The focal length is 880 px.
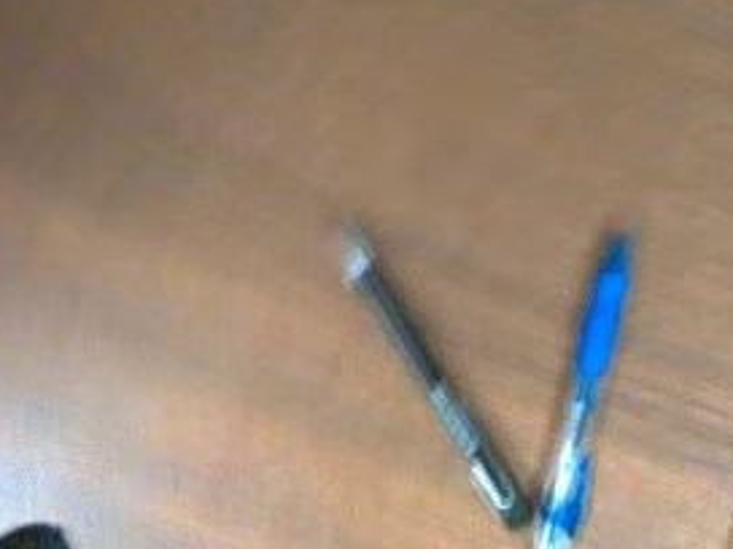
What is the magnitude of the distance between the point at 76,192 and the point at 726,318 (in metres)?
0.266

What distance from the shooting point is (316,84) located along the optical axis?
35.9 centimetres

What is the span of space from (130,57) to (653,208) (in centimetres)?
21.9

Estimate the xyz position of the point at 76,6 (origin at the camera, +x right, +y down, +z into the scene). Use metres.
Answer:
(-0.114, -0.108, 0.373)

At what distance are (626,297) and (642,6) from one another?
0.118 m

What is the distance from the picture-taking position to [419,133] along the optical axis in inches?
13.89

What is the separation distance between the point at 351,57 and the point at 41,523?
0.734 feet

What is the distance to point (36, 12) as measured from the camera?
1.233 feet

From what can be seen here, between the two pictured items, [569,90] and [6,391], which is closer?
[569,90]

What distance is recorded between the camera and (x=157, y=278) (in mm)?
369

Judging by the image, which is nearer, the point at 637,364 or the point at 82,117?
the point at 637,364

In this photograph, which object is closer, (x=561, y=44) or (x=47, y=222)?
(x=561, y=44)

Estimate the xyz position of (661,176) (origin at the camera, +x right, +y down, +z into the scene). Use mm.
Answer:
(119, -40, 338)

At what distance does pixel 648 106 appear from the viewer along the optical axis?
0.339m

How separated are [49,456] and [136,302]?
70 mm

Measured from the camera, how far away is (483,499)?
349 mm

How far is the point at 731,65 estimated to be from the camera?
334 millimetres

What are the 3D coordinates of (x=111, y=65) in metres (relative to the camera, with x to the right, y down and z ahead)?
(-0.100, -0.084, 0.371)

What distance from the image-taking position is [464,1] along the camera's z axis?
13.78 inches

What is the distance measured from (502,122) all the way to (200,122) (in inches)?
4.76

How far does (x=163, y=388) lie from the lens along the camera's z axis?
369 millimetres
